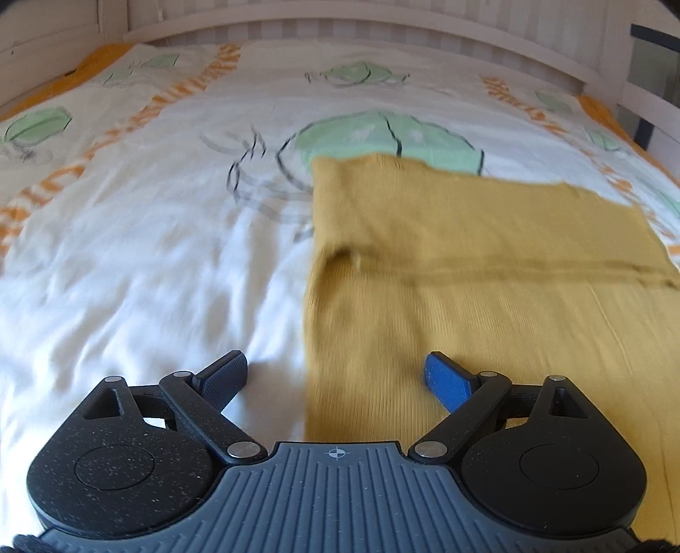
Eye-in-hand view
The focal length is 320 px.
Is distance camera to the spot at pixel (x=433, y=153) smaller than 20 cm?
No.

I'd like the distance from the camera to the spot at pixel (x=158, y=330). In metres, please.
0.147 m.

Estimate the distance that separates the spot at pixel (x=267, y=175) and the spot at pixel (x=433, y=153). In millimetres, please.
181 mm.

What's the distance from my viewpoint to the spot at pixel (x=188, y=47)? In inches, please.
29.1 in.

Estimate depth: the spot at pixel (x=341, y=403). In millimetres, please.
126 mm.

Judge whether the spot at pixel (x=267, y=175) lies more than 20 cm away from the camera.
Yes.

